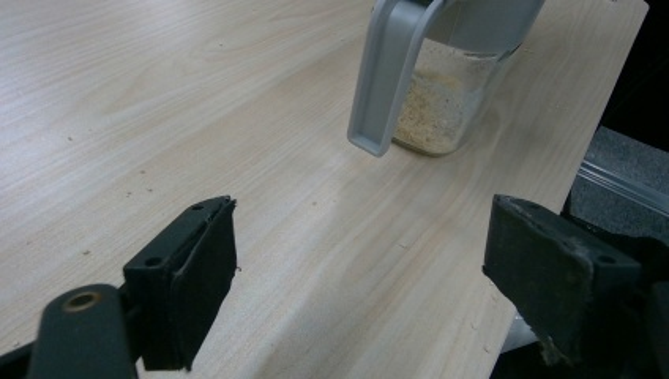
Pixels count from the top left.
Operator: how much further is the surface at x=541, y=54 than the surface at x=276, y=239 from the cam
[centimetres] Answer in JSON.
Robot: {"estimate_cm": 13.5}
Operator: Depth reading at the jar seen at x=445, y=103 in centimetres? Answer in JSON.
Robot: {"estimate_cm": 17.5}
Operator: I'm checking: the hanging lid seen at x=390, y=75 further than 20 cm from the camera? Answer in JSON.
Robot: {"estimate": false}
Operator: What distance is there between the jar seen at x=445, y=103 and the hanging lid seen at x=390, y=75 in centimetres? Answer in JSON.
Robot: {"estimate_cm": 4.6}
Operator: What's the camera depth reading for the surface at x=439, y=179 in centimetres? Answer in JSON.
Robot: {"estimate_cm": 19.5}
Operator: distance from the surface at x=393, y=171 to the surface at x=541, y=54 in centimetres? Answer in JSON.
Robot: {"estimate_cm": 20.9}
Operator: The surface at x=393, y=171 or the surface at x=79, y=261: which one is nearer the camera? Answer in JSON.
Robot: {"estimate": "surface at x=79, y=261"}
